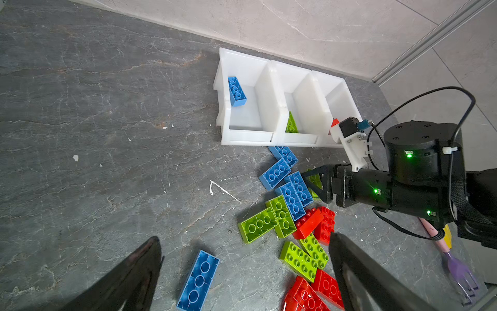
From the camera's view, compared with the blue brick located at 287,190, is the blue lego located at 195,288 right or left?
left
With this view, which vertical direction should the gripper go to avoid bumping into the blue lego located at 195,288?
up
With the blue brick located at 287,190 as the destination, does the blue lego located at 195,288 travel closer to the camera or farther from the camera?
farther
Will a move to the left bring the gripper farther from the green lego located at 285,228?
yes
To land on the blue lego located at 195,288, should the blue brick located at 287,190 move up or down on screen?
down
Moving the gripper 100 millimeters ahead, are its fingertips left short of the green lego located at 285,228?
yes
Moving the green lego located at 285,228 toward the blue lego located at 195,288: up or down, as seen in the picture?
down
